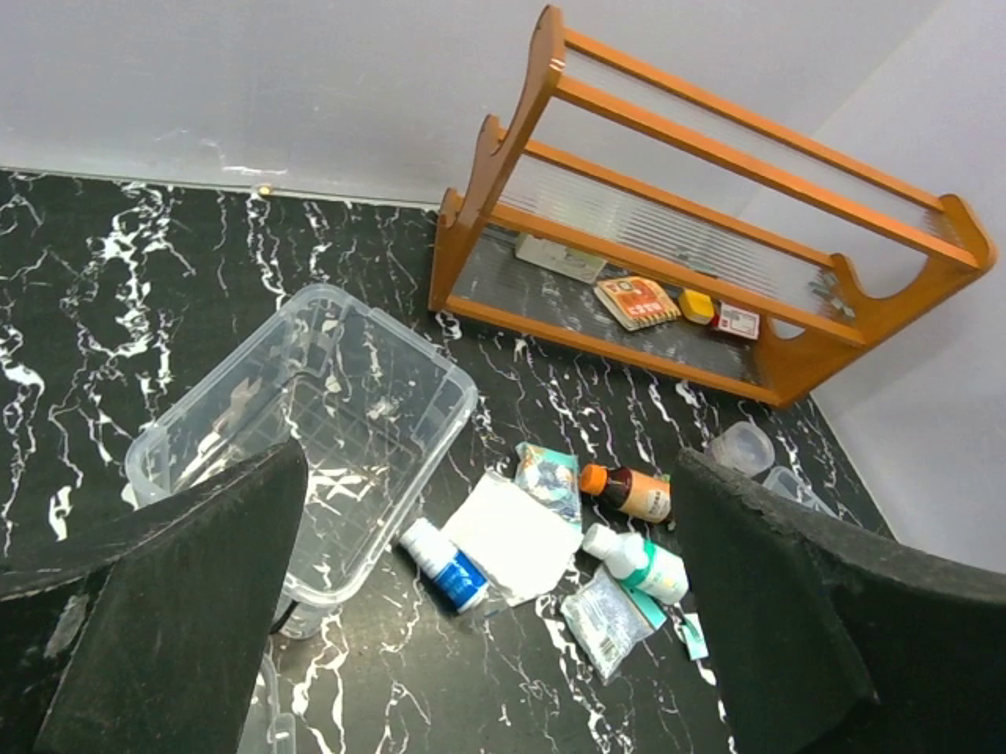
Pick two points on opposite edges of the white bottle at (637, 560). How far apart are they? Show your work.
Real span ≈ 4.4 cm
Edges: (624, 583), (648, 542)
Span in the image = √((648 − 624)² + (583 − 542)²) = 48 px
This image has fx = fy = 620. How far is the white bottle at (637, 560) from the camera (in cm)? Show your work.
Distance from the camera = focal length × real span / span in the image = 620 × 4.4 / 48 = 56.8 cm
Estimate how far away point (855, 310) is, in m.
0.722
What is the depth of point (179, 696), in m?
0.092
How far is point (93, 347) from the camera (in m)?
0.518
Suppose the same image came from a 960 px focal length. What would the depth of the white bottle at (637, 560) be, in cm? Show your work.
Distance from the camera = focal length × real span / span in the image = 960 × 4.4 / 48 = 88.0 cm
